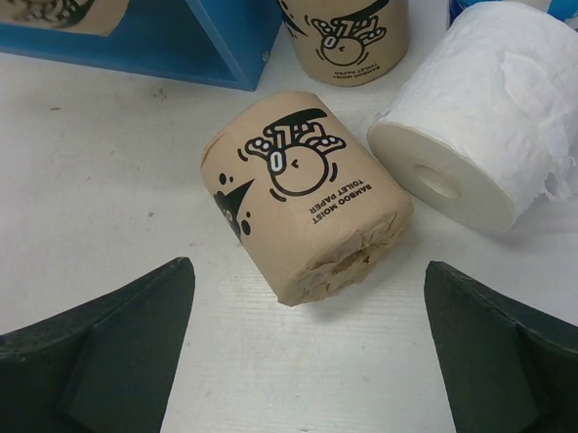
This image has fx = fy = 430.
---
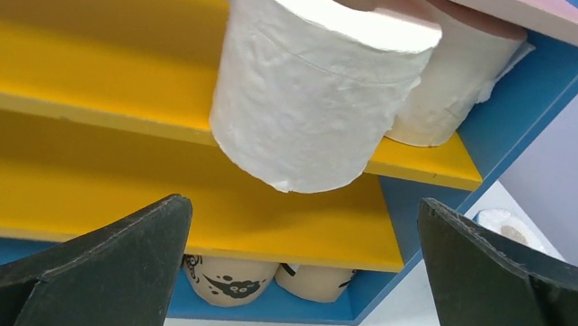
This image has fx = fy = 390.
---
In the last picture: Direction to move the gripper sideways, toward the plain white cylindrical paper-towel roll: right.
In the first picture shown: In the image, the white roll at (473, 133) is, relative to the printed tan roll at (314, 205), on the right.
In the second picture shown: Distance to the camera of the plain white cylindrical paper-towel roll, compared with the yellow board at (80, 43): closer.
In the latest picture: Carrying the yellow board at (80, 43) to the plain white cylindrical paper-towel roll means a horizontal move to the right in the frame.
